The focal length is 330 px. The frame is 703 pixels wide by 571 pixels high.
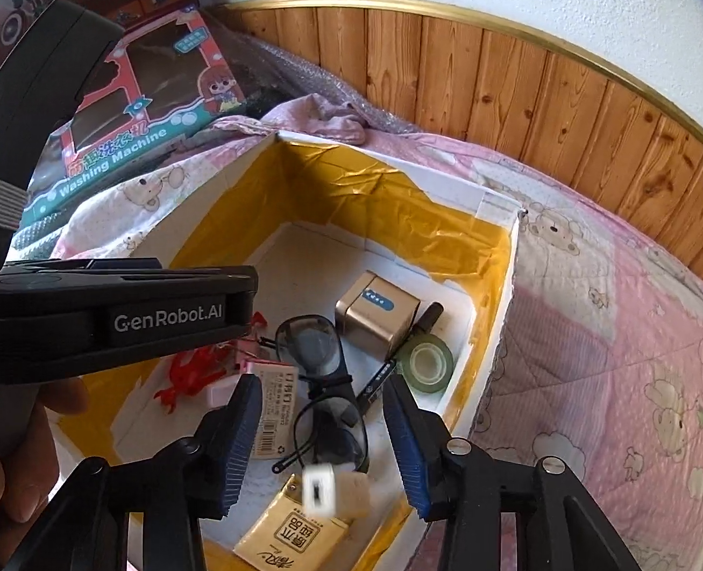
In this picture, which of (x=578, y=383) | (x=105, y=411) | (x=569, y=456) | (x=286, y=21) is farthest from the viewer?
(x=286, y=21)

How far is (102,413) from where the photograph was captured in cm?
18.4

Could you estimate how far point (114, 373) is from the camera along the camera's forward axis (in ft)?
0.624

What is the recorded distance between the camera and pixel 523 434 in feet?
0.757

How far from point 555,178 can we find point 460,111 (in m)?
0.181

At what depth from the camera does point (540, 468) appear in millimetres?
68

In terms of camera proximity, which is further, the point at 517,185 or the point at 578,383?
the point at 517,185

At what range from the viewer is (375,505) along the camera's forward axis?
19.9 cm

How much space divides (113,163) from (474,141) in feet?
1.864

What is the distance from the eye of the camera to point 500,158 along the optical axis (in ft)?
1.465

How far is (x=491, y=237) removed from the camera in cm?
25.3

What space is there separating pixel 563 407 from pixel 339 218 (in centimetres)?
28.5

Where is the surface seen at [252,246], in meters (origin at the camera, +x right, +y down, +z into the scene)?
(-0.097, -0.039, 0.316)

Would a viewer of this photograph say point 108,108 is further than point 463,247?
Yes

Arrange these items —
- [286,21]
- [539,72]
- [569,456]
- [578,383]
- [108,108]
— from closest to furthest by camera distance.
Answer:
[569,456] < [578,383] < [539,72] < [108,108] < [286,21]

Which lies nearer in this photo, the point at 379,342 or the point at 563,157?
the point at 379,342

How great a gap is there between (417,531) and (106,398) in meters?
0.226

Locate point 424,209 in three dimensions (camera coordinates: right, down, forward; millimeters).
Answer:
(62, -64, 270)

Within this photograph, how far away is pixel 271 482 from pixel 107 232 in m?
0.380

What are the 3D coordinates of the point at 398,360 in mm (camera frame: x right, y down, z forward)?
(38, 59, 255)

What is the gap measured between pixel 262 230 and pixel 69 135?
0.445 meters

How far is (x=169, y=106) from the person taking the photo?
0.418 meters

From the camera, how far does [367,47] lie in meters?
0.435
